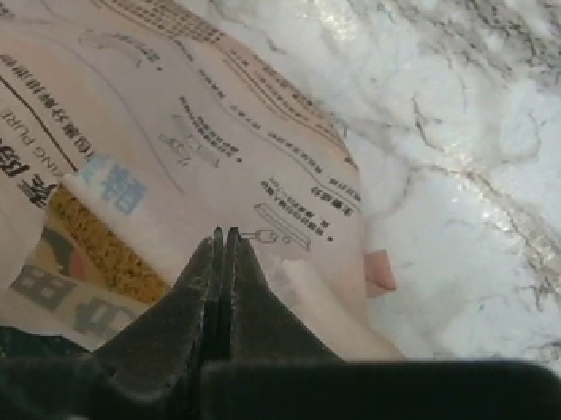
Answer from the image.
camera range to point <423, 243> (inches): 13.3
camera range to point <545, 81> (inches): 12.7
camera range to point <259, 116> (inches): 9.8
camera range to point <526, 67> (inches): 12.7
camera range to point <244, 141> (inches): 9.3
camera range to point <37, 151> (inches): 6.2
